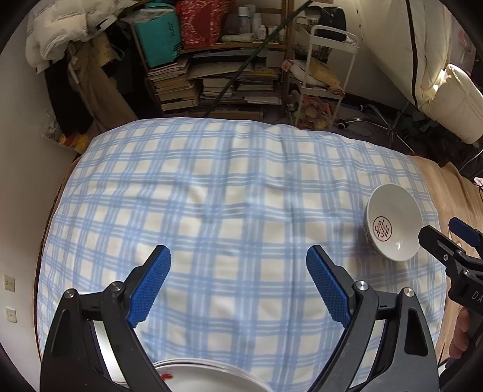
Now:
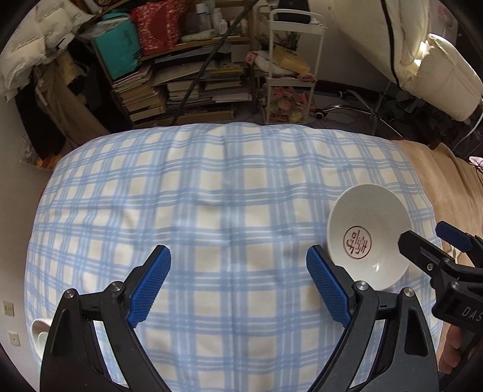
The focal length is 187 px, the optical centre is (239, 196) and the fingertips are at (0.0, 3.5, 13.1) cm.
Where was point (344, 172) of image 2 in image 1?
[372, 176]
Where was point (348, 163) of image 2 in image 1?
[375, 169]
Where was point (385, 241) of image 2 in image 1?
[402, 230]
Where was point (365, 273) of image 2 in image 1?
[388, 252]
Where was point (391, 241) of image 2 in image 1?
[407, 230]
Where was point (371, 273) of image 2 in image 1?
[393, 251]
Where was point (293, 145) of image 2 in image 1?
[335, 150]
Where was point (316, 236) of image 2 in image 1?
[354, 220]
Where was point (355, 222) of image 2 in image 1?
[381, 213]
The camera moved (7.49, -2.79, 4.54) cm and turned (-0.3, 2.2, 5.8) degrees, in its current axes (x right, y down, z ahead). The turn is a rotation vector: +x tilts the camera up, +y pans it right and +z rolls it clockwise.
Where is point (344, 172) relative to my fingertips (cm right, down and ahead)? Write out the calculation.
Match in image 1: (372, 176)
Lens distortion: too large to triangulate
Depth by eye ≈ 23.7 cm
Right of the camera ≈ 15.2 cm
Down from the camera ≈ -3.4 cm
From the fingertips = (right, down, depth) − fingertips = (15.2, -3.4, 23.7) − (0.0, 3.5, 13.1) = (15.2, -6.9, 10.6) cm
Between the fingers? no
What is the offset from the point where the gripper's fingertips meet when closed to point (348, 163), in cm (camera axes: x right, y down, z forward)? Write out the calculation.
Match in image 1: (375, 169)
Lens distortion: too large to triangulate
Depth by eye ≈ 24.5 cm
Right of the camera ≈ 16.5 cm
Down from the camera ≈ -4.9 cm
From the fingertips = (right, down, depth) − fingertips = (16.5, -4.9, 24.5) − (0.0, 3.5, 13.1) = (16.5, -8.4, 11.4) cm
Between the fingers? no
